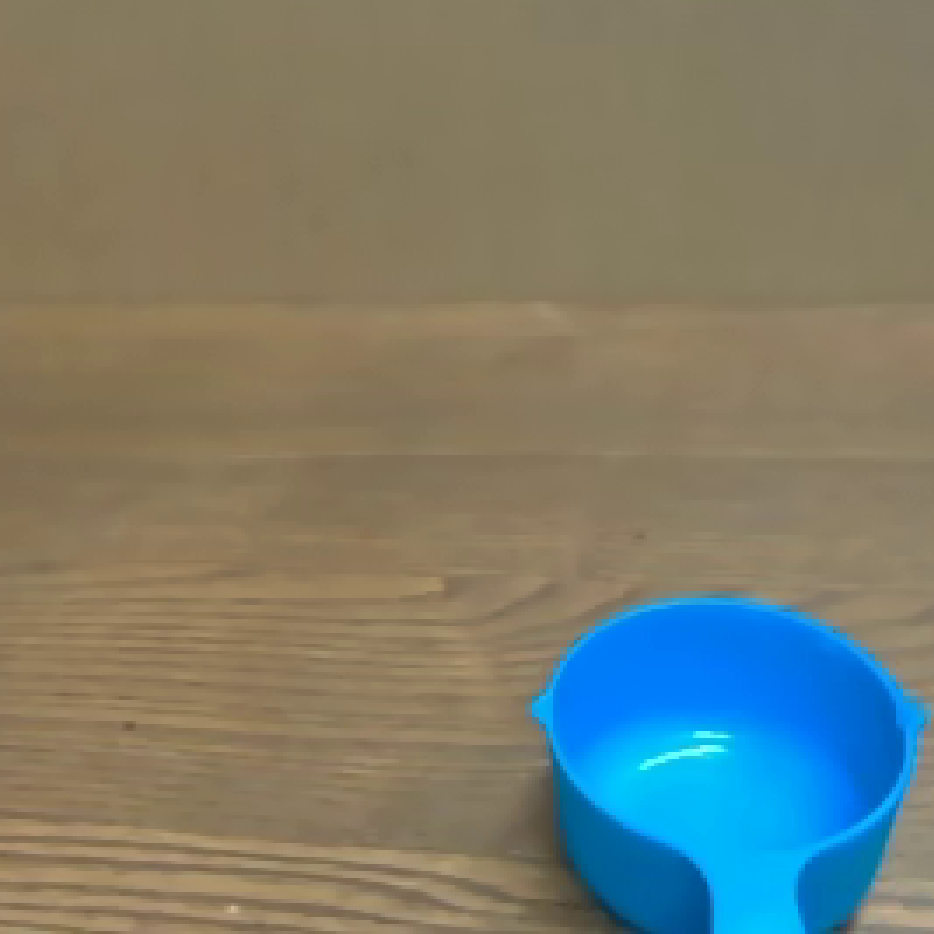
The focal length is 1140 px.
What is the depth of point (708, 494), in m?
0.442
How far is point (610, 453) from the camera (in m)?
0.475
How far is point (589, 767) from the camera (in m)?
0.300
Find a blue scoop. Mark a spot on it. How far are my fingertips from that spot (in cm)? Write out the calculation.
Where the fingertips would meet: pixel (447, 856), depth ≈ 9.5 cm
Blue scoop: pixel (729, 729), depth ≈ 31.4 cm
Forward = object depth − fingertip depth = 31.4 − 9.5 = 21.9 cm
Right of the fingertips ≈ 7.6 cm
Down from the fingertips ≈ 4.2 cm
Distance = √(forward² + right² + down²) = √(21.9² + 7.6² + 4.2²) = 23.6 cm
